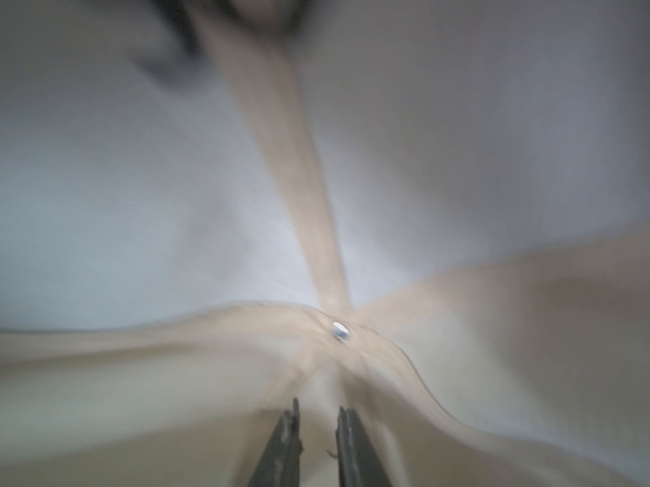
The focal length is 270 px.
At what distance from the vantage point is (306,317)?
142 mm

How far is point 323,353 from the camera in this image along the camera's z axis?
0.147 metres

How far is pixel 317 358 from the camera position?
0.147m

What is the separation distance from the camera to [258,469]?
0.063 m

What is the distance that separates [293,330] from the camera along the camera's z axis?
5.65 inches

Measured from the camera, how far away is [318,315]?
0.469 ft

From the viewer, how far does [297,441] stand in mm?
80
